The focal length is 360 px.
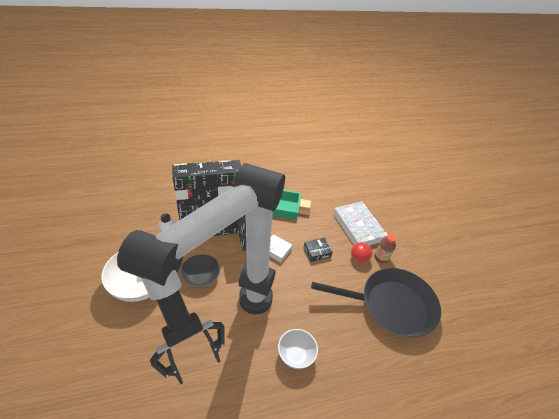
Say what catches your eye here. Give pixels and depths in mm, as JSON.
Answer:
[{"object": "bowl", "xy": [298, 348], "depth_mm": 1016}, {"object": "box", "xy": [279, 248], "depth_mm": 1231}, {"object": "cube", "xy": [305, 207], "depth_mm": 1366}, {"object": "pan", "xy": [396, 302], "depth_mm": 1153}]

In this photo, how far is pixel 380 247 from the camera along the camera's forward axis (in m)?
1.227

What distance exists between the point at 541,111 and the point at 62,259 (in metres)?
2.642

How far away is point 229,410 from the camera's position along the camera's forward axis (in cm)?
89.6

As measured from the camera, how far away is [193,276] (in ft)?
3.780

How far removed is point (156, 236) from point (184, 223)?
0.053 meters

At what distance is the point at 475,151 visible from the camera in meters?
1.811

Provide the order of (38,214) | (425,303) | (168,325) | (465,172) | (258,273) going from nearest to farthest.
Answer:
(168,325)
(258,273)
(425,303)
(38,214)
(465,172)

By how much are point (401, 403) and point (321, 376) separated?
0.217 m

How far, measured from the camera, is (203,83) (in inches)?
80.86

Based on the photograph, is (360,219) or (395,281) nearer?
(395,281)

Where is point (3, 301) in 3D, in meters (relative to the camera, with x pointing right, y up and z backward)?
(-0.802, -0.267, -1.041)

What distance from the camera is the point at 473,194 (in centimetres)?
157.4

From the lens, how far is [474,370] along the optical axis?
102.3 cm

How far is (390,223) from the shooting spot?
1.402 m

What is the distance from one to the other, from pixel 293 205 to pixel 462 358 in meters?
0.757

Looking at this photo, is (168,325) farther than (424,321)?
No

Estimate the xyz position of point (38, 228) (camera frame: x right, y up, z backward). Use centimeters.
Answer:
(-83.2, -6.6, -123.3)
